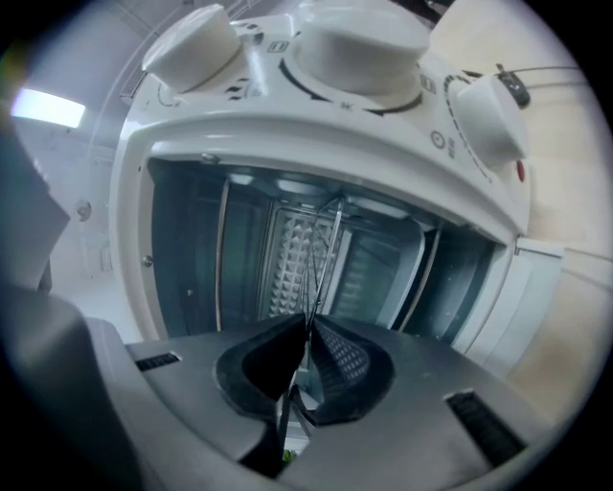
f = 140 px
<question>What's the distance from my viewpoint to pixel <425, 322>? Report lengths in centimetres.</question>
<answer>10.8 cm</answer>
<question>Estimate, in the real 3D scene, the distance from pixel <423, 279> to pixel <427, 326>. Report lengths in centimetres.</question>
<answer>5.1 cm</answer>
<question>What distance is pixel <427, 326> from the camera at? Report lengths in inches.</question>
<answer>4.2 in</answer>
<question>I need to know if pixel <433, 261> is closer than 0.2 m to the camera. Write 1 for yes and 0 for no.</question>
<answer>1</answer>
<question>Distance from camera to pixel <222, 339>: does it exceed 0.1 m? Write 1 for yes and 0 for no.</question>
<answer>0</answer>
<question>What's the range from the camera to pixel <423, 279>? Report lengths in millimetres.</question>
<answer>110 mm</answer>
